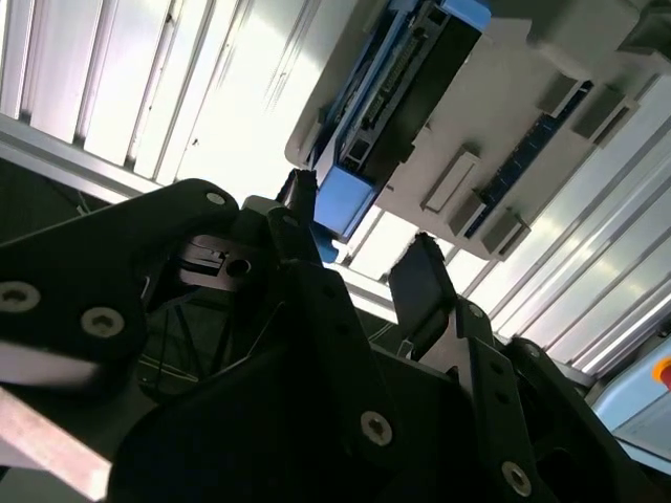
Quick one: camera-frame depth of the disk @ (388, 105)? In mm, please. Around 161 millimeters.
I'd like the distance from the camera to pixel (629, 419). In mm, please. I'd say 447 millimeters.
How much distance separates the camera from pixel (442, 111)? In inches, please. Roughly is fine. Pixel (442, 111) sits about 12 inches away.
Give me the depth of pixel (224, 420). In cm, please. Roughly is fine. Around 6 centimeters.
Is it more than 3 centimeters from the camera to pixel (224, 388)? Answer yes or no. yes
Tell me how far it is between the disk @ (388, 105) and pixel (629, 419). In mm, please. About 480 millimeters, straight-line.
